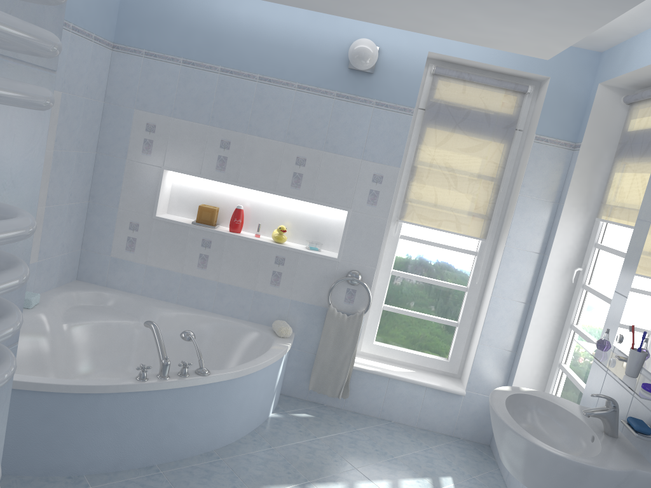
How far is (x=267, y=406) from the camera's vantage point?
341cm

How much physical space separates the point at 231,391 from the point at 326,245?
1.29 meters

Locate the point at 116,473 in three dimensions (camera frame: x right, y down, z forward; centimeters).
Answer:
(-97, 107, 263)

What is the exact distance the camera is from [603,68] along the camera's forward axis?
3.30 meters

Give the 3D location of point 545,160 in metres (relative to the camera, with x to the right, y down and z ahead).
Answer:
(1.37, -0.52, 3.50)

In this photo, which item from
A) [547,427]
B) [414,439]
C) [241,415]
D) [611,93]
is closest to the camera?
[547,427]

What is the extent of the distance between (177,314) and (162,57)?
5.46 feet

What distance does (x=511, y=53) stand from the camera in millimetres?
3437

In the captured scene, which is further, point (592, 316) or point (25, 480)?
point (592, 316)

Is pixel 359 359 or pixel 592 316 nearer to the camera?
pixel 592 316

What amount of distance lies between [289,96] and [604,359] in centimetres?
236

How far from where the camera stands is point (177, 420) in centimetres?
277

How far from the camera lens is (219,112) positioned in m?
3.63

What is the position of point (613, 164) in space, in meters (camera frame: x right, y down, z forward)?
(1.68, -0.46, 3.29)

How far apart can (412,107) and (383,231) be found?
0.80m

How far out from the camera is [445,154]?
372 centimetres

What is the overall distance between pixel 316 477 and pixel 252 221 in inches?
68.5

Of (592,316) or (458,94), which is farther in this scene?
(458,94)

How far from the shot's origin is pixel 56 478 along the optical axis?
8.22 ft

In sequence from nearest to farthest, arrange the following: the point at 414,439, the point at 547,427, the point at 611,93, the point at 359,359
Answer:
the point at 547,427 < the point at 611,93 < the point at 414,439 < the point at 359,359

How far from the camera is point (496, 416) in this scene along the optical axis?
6.93 feet

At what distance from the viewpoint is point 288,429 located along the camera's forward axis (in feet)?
11.1

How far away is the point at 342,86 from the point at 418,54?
50 centimetres
